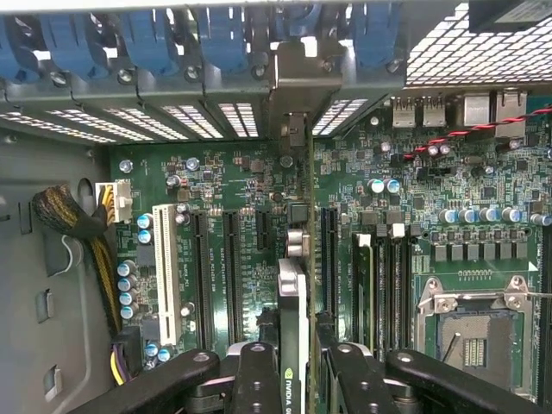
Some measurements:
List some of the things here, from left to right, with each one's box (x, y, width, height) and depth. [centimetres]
1. black power cable bundle: [32, 185, 90, 152]; 14.6 cm
2. green motherboard: [110, 108, 442, 292]; 21.9 cm
3. red and black wire: [403, 104, 149, 57]; 18.6 cm

